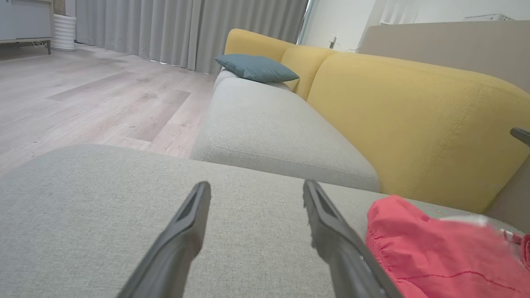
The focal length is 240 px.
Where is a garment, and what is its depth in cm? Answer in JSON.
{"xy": [470, 290], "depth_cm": 20.3}
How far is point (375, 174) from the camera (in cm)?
71.7
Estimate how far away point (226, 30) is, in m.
3.293
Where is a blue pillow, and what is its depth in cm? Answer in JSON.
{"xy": [256, 68], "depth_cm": 159.9}
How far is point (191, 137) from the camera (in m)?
1.392
